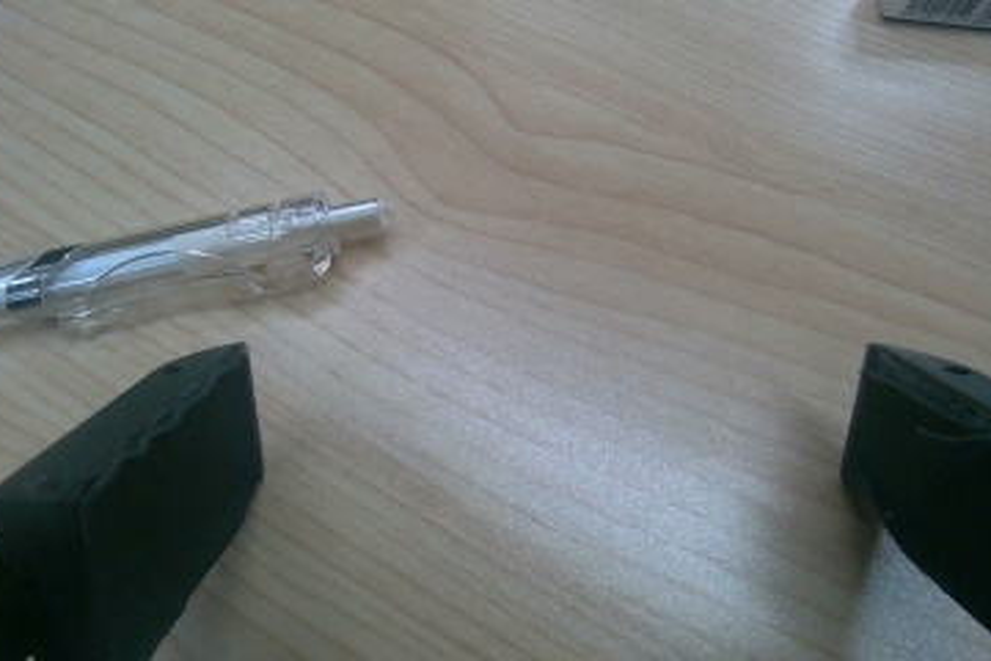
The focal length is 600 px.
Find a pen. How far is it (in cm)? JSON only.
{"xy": [238, 254], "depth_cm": 10.5}
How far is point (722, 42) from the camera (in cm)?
14.2
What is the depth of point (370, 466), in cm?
9.7
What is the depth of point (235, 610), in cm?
8.7
